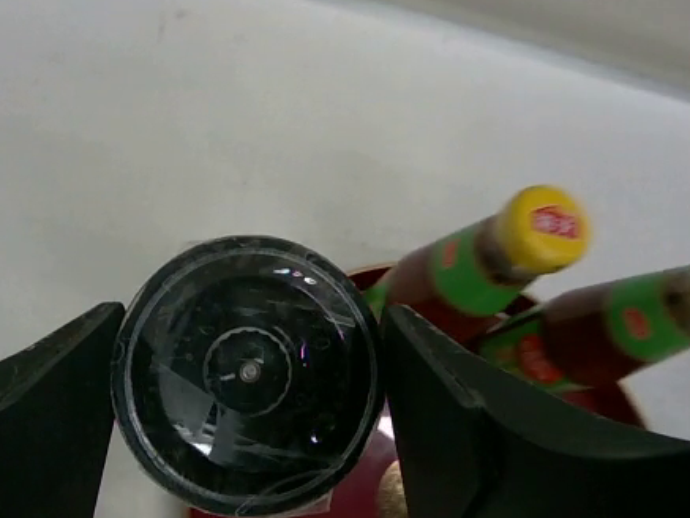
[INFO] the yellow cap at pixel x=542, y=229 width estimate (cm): 3.4
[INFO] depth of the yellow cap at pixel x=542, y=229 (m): 0.227
